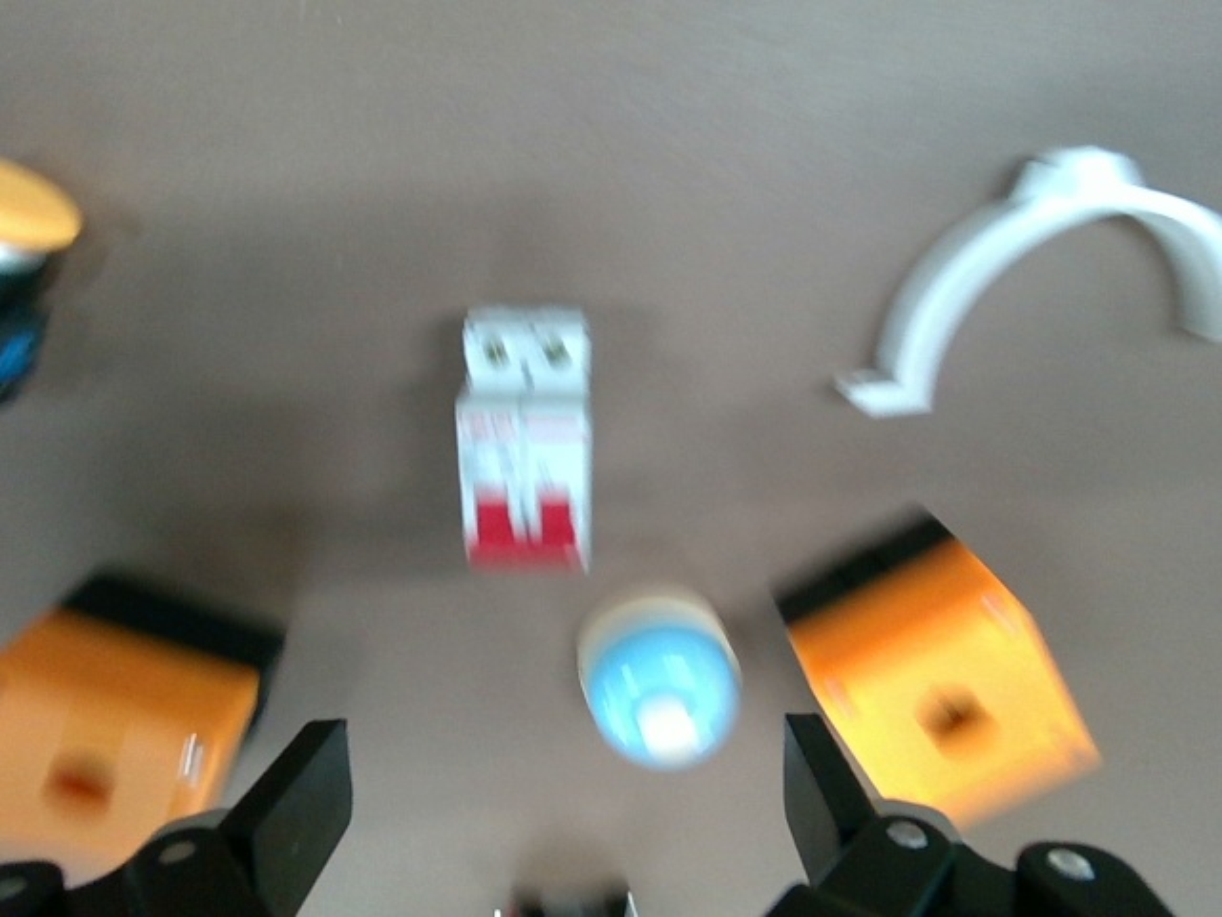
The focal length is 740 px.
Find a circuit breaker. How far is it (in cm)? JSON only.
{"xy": [524, 402], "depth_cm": 20.9}
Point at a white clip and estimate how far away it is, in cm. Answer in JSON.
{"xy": [1075, 186], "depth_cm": 23.2}
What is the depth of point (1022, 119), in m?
0.237
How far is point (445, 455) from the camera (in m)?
0.274
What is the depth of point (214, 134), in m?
0.229
